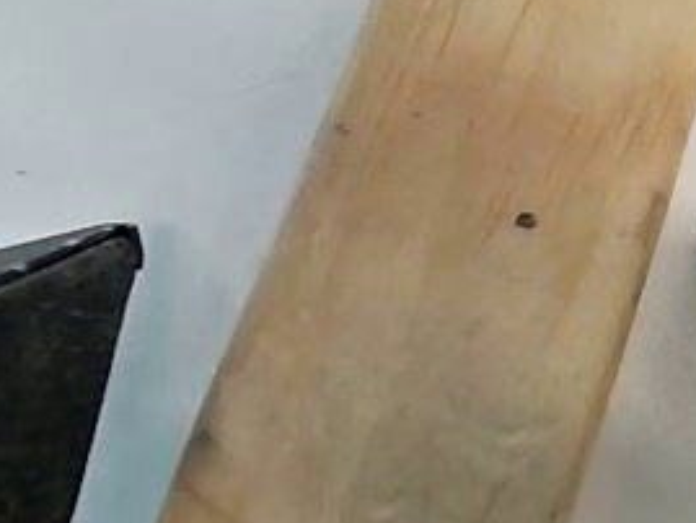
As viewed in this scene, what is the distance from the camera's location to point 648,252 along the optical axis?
0.283 ft

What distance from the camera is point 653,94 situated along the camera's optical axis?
88 millimetres

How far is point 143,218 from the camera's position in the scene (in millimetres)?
113

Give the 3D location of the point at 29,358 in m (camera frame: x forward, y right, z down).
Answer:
(0.079, -0.030, 0.009)

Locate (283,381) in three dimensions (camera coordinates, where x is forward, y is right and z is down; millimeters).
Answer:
(89, -7, 13)

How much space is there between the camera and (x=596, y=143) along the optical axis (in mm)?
88

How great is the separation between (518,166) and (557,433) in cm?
3.0

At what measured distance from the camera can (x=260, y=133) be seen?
11.3cm

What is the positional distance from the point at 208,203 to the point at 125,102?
0.066 ft

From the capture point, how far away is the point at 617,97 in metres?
0.089

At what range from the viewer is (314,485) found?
8.6 centimetres

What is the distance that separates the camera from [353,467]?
0.283 feet

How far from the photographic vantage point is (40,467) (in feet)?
0.266

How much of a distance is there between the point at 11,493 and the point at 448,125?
0.189ft

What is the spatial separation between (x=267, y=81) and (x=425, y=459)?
0.193 feet

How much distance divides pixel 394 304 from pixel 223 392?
21 millimetres

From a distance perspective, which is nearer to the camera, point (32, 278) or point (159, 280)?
point (32, 278)

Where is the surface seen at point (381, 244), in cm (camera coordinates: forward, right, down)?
(8.9, 0.4, -0.2)
